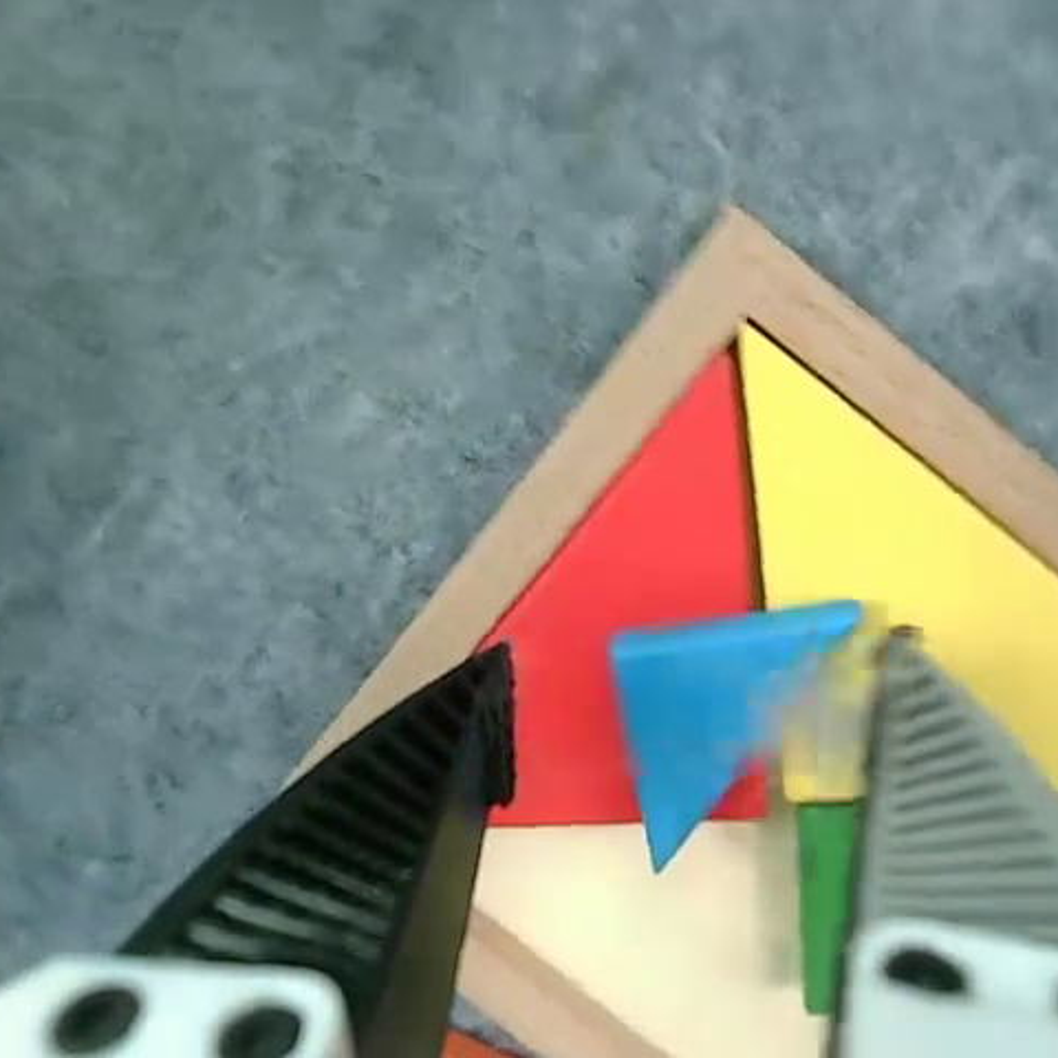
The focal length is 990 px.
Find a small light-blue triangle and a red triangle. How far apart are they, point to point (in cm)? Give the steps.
Small light-blue triangle: pixel (699, 684), depth ≈ 13.7 cm
Red triangle: pixel (662, 552), depth ≈ 13.9 cm
Difference in the image plane ≈ 1.9 cm
Depth difference = 13.9 - 13.7 = 0.2 cm
Distance = sqrt(difference in the image plane^2 + depth difference^2) = sqrt(1.9^2 + 0.2^2) = 1.9 cm
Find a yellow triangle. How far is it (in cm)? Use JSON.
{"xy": [858, 519], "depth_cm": 13.3}
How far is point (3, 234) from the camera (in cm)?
15.2
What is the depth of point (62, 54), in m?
0.14
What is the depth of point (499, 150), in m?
0.14
